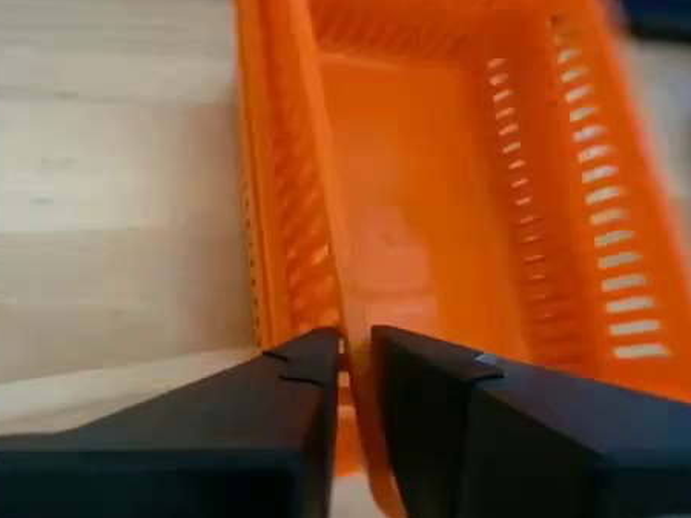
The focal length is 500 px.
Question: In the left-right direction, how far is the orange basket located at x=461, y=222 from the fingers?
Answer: Maybe 5.1 centimetres right.

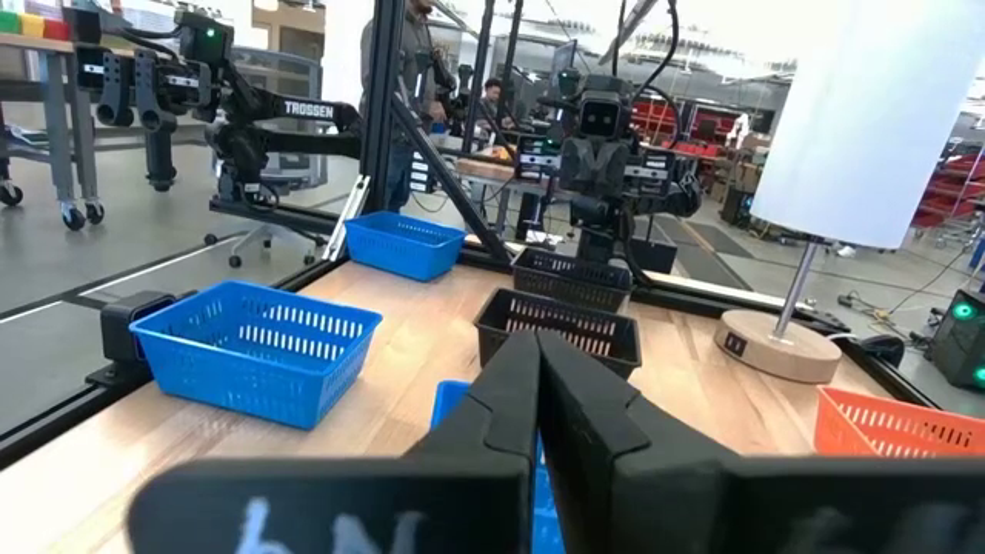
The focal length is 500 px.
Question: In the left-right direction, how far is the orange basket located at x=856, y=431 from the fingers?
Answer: Maybe 26.7 centimetres right.

